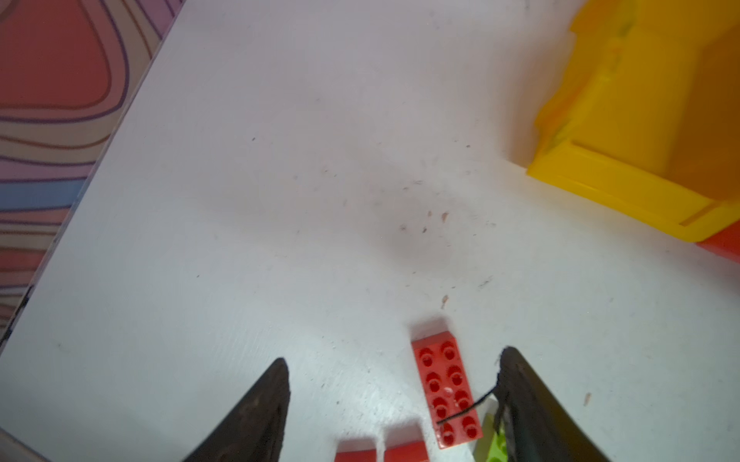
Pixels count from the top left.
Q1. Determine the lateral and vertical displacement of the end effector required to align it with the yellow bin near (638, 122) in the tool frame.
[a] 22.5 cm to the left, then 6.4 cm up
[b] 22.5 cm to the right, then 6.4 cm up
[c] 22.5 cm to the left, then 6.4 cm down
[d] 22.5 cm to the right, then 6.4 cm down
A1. [b] 22.5 cm to the right, then 6.4 cm up

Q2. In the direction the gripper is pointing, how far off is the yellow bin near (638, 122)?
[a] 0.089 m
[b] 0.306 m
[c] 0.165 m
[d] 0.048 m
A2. [c] 0.165 m

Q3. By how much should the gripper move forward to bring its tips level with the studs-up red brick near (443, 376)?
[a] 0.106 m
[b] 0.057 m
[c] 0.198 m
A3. [b] 0.057 m

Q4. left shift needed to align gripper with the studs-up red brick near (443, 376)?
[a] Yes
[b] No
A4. [b] No

